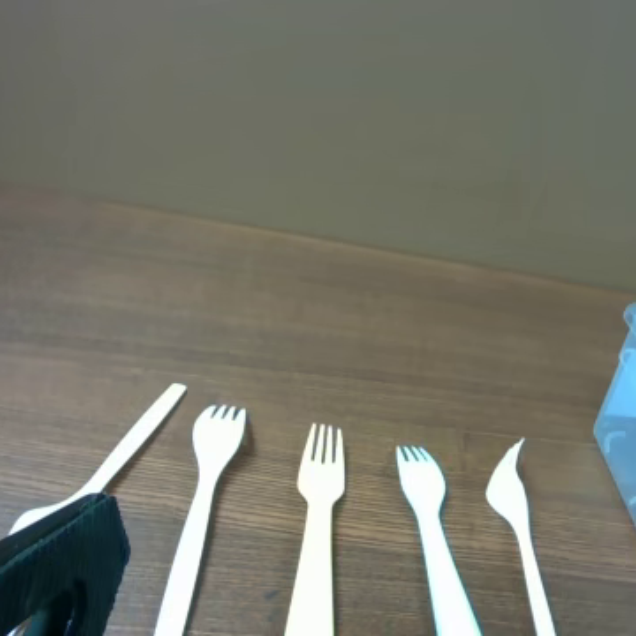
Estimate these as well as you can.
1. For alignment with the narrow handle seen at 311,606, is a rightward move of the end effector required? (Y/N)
N
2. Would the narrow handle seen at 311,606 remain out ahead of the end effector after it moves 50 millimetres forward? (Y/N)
Y
